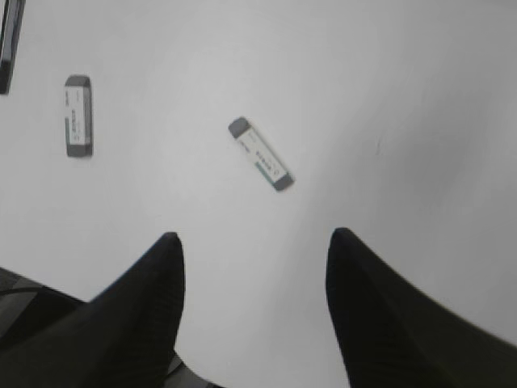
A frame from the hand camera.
How far must the end effector move forward until its tips are level with the eraser at (259, 153)? Tell me briefly. -> The eraser at (259, 153): 17.6 cm.
